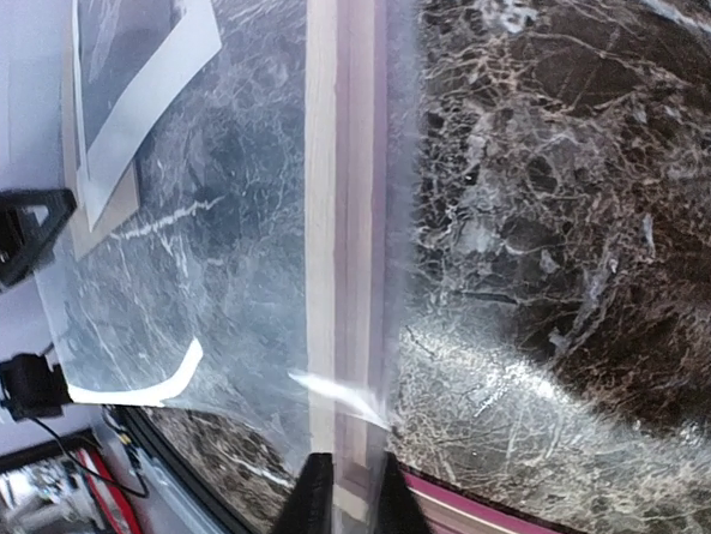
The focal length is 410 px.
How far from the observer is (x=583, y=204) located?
99 mm

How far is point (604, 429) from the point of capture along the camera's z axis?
102 millimetres

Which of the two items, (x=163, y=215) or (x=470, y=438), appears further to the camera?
(x=163, y=215)

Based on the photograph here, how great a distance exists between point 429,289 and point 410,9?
96mm

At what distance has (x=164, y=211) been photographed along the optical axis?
0.26 metres

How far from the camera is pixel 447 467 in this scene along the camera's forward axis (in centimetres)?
14.2

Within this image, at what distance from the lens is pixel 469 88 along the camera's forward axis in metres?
0.11

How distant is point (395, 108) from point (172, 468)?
15.68 inches

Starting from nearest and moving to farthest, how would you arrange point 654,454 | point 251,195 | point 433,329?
point 654,454 → point 433,329 → point 251,195

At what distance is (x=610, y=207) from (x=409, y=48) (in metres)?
0.08

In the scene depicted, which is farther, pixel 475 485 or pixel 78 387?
pixel 78 387

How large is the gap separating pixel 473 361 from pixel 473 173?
60 millimetres

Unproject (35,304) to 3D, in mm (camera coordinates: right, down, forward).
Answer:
(-567, 69, 575)

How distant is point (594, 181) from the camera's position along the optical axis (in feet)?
0.32

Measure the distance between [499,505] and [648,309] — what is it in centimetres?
9.0

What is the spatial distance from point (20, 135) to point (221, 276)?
58.6 centimetres

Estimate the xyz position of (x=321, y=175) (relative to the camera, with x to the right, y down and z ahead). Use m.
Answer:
(-0.011, -0.030, 0.132)

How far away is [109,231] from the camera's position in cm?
34.6

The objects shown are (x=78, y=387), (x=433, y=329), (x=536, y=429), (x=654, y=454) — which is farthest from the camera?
(x=78, y=387)

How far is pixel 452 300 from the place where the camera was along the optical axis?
131mm

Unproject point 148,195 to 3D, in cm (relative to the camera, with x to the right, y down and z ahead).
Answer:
(-15.2, -5.2, 27.2)

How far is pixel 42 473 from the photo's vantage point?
89.7cm

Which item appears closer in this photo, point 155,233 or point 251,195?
point 251,195
